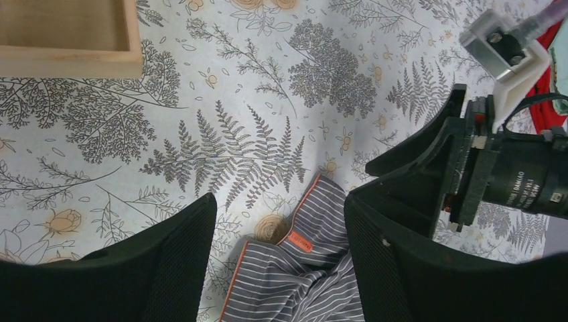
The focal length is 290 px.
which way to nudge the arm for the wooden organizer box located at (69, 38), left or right left
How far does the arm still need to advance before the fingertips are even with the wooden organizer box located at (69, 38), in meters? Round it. 0.12 m
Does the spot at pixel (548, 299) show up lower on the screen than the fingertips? yes
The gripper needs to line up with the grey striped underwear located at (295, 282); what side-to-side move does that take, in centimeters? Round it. 1 cm right
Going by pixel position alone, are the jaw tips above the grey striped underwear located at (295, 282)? yes
